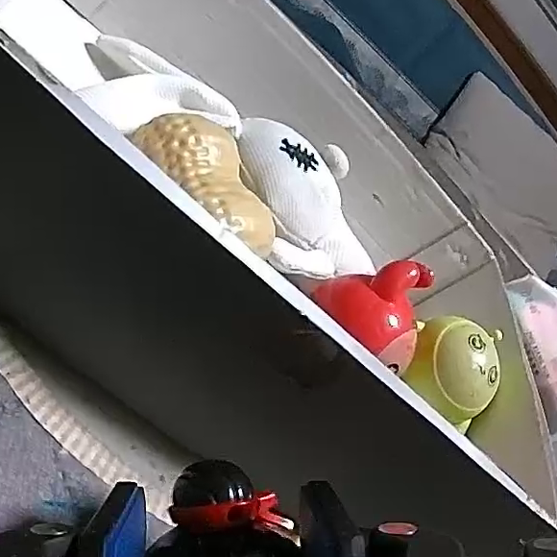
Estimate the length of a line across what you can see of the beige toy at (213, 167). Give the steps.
Physical size ≈ 5.4 cm
Endpoints: (158, 117), (275, 224)
Size in pixels = √((275 − 158)² + (224 − 117)²) = 159 px
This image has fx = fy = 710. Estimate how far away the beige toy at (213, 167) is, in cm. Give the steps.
Depth = focal length × physical size ÷ size in pixels = 710 × 5.4 ÷ 159 = 24.1 cm
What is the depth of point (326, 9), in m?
1.733
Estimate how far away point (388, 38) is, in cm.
181.2
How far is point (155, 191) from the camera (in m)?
0.148
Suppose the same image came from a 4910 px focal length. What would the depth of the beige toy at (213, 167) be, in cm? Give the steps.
Depth = focal length × physical size ÷ size in pixels = 4910 × 5.4 ÷ 159 = 166.8 cm
